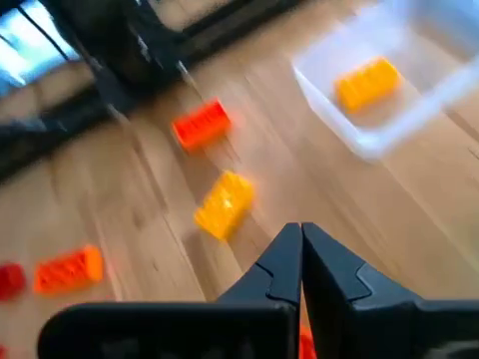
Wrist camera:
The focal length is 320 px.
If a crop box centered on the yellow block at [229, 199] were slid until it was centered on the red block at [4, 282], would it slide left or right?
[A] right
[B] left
B
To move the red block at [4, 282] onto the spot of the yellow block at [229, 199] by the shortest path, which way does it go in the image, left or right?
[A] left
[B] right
B
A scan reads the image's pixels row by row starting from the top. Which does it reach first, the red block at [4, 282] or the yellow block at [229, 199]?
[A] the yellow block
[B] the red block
A
